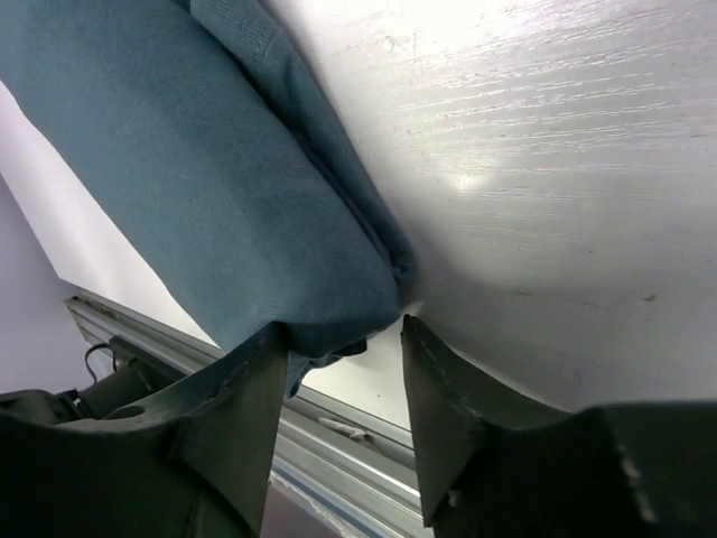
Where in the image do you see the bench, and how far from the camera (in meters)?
[538, 168], 0.102 meters

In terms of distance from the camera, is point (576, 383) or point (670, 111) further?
point (576, 383)

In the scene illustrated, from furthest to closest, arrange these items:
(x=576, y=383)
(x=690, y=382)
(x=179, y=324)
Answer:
(x=179, y=324), (x=576, y=383), (x=690, y=382)

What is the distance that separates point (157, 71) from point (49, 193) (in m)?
0.373

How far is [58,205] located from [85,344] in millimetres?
324

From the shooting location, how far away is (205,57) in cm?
13.5

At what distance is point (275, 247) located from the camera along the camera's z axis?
0.435 ft

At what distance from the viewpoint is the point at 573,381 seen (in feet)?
0.395

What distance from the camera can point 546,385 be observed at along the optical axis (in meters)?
0.127

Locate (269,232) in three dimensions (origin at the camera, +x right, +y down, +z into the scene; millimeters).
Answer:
(-27, -12, 132)

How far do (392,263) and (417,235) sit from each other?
0.014m

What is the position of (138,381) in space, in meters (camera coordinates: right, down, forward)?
(-0.217, 0.107, 0.429)

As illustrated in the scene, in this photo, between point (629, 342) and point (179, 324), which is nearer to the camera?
point (629, 342)

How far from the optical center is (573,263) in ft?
0.348

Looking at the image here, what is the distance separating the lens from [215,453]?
77 mm

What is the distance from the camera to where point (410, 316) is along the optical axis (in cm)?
15.0

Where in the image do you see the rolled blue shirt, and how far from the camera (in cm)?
(213, 191), 13.5 cm

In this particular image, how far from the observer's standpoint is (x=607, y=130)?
89mm

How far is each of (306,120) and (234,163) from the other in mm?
26
